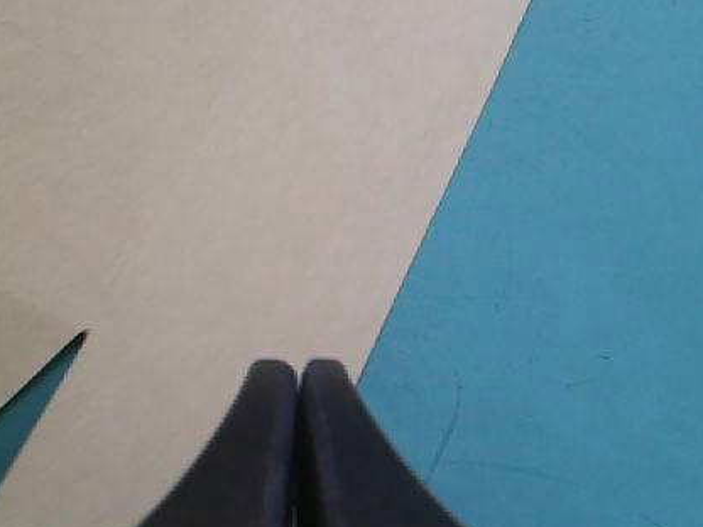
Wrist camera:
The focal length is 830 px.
please estimate depth for the point at <551, 406>
(A) 3.5 centimeters
(B) 7.3 centimeters
(C) 31.8 centimeters
(D) 15.2 centimeters
-> (C)
what depth is the point at <587, 394> at
(A) 32.2 centimeters
(B) 22.9 centimeters
(C) 45.2 centimeters
-> (A)
Need depth of the point at <95, 171> from the camera.
(A) 33.4 centimeters
(B) 81.7 centimeters
(C) 127.8 centimeters
(D) 52.2 centimeters
-> (A)
How far off is the point at <609, 340> from whoever took this picture?
(A) 19.1 centimeters
(B) 33.1 centimeters
(C) 6.4 centimeters
(D) 11.0 centimeters
-> (B)
Depth estimate for the point at <457, 304>, please.
(A) 19.2 centimeters
(B) 32.9 centimeters
(C) 56.1 centimeters
(D) 11.3 centimeters
-> (B)
